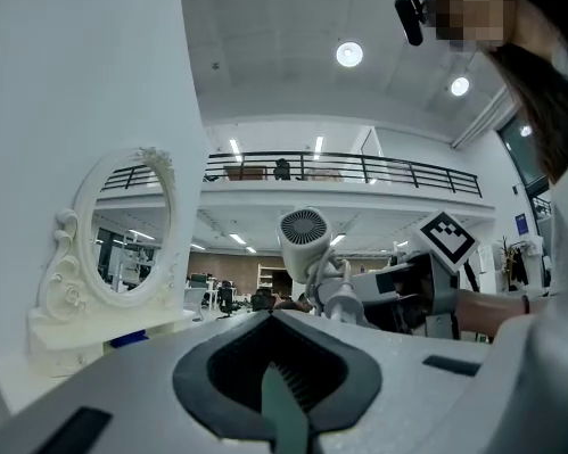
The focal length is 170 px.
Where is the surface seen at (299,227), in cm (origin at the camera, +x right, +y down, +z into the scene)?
(2.0, 0.0, 21.1)

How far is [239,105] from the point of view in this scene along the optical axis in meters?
3.768

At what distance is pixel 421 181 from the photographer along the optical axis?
3.525 metres

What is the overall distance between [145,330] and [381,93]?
598.3 cm

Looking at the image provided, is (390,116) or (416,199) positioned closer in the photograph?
(416,199)

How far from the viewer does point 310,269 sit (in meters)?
0.211

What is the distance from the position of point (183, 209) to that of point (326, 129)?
4.624 m

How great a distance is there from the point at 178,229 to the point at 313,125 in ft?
15.186

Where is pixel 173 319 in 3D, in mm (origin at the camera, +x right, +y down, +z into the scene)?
(-487, 419, 625)

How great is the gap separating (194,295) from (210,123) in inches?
165.07

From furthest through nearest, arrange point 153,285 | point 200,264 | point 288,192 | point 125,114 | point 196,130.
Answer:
point 200,264, point 288,192, point 196,130, point 153,285, point 125,114

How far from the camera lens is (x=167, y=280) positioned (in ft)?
2.472

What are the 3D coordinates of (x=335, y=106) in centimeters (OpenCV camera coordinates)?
(134.4, -303.9, 378.9)

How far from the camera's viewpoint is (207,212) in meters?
3.693

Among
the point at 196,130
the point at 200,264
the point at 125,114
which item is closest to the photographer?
the point at 125,114

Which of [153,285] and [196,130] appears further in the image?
[196,130]

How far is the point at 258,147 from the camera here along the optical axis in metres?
4.607

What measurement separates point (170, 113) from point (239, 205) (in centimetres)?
245.6

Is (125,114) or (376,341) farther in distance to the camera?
(125,114)

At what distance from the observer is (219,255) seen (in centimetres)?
628.8

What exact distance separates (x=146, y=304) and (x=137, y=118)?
0.802 meters

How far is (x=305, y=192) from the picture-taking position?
311.9 centimetres

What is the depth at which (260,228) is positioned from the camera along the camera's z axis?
4578 mm
